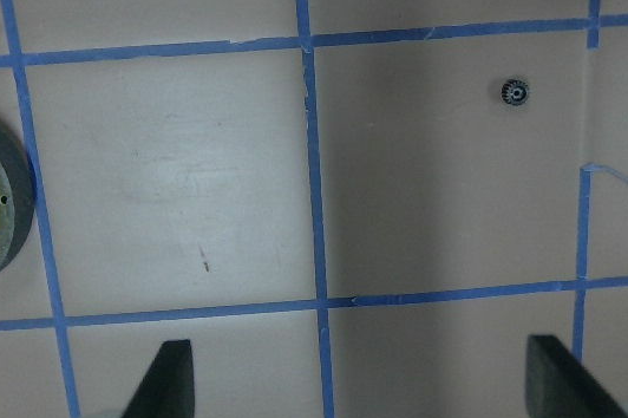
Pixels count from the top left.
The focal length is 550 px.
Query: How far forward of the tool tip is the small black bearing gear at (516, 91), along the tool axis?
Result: 10.9 inches.
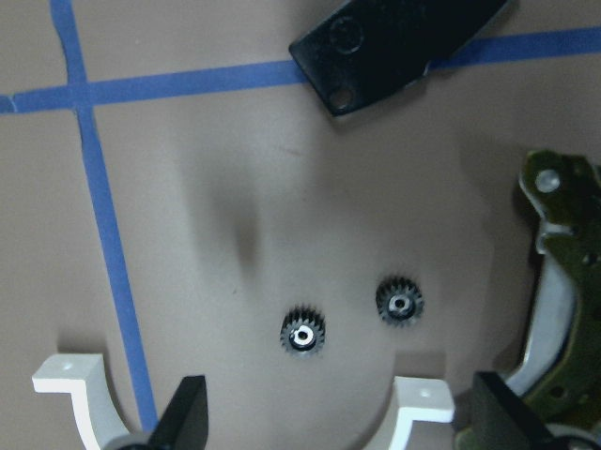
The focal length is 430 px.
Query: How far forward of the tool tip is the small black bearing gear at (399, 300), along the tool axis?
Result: 2.0 inches.
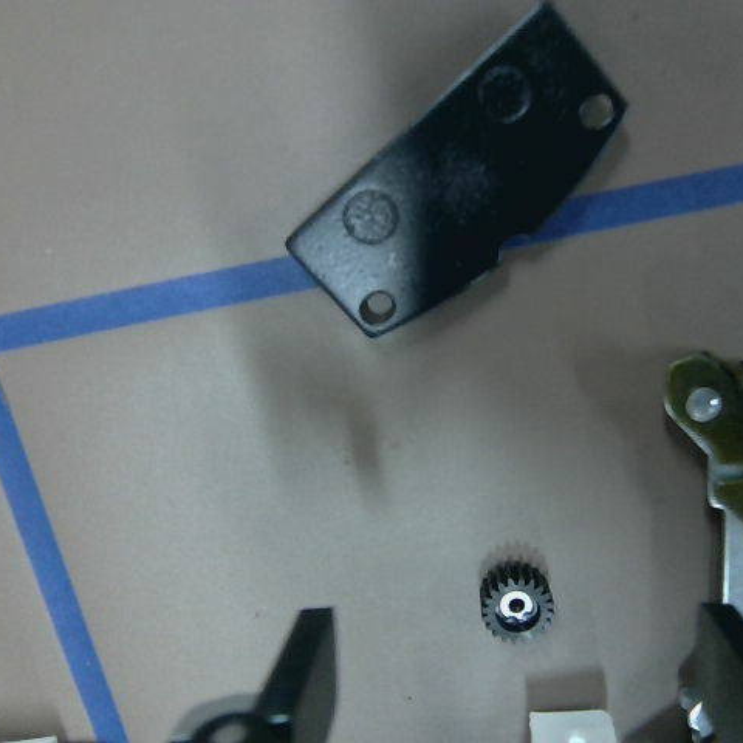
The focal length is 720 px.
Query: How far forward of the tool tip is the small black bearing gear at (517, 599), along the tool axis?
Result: 2.0 inches.
